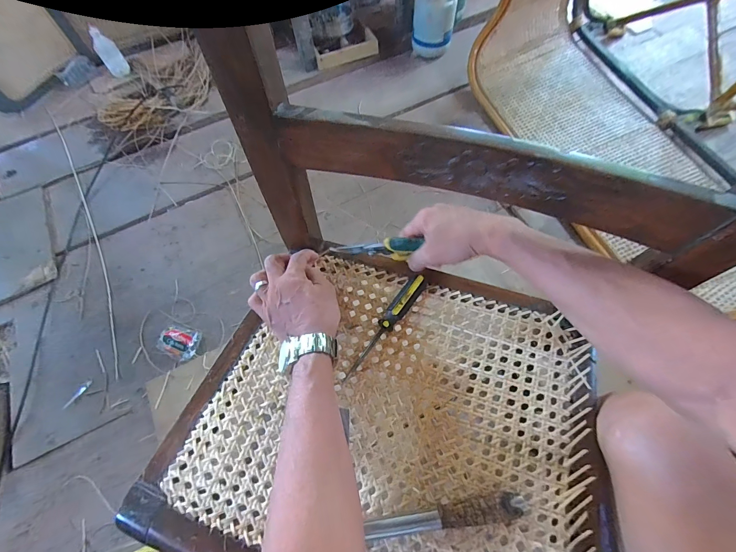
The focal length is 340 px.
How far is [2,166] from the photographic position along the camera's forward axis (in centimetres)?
116.7

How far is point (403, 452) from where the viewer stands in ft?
1.233

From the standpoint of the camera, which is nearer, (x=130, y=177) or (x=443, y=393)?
(x=443, y=393)

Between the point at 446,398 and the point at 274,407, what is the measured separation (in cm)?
20.3

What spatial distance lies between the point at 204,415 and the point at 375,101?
1.240 m

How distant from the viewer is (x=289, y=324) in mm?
400

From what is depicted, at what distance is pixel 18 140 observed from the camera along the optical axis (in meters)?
1.217

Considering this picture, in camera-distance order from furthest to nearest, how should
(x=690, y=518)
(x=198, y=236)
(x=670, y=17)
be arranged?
(x=670, y=17)
(x=198, y=236)
(x=690, y=518)

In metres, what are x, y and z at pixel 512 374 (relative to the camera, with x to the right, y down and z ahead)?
(0.175, 0.120, 0.410)

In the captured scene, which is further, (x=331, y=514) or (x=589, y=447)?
(x=589, y=447)

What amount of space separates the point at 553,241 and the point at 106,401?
1.034 metres

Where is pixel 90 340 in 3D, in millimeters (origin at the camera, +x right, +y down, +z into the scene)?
(-748, 173, 910)

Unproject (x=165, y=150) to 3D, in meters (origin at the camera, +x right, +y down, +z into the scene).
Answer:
(-0.700, -0.435, 1.167)

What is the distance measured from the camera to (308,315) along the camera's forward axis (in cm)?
39.1

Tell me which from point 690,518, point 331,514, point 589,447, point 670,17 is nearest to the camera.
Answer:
point 331,514

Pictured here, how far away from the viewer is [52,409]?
2.720 ft

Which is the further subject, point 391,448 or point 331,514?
point 391,448

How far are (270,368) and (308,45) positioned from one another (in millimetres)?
1278

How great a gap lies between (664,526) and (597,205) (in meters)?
0.294

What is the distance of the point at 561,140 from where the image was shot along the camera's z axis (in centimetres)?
108.8

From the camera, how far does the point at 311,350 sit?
36.5cm

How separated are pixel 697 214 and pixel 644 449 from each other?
8.73 inches

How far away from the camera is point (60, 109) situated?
1260mm
